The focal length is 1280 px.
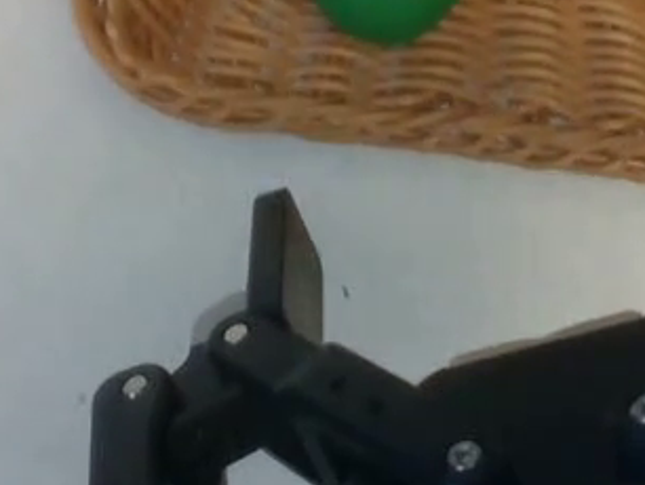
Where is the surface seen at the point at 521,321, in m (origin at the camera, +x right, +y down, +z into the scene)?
(0.071, 0.028, 0.450)

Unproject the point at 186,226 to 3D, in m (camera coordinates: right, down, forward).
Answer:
(-0.046, -0.005, 0.438)

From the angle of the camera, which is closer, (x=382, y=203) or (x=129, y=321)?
(x=382, y=203)

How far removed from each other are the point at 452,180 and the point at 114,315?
0.434 feet

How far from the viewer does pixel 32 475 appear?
50.9 centimetres

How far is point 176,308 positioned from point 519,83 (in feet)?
0.543

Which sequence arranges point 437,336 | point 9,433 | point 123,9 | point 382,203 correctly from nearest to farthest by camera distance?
1. point 123,9
2. point 382,203
3. point 437,336
4. point 9,433

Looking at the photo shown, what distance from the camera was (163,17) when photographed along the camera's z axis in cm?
34.4

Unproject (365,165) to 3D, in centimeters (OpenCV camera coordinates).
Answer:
(1.4, -2.5, 42.0)

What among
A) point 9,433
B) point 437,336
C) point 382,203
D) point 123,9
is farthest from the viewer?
point 9,433

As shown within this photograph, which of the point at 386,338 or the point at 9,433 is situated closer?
the point at 386,338

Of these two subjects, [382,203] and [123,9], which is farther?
[382,203]

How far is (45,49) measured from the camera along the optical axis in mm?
405

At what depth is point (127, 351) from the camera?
470mm

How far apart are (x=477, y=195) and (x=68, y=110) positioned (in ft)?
0.442

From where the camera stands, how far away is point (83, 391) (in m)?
0.483

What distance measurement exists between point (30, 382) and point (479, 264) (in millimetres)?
175

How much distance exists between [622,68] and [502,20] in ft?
0.118

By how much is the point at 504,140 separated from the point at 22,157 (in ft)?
0.554

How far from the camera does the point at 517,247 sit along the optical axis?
1.421 ft

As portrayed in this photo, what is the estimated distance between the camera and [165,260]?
446 mm

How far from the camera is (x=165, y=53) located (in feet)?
1.125

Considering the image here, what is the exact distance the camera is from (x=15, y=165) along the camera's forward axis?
0.429m
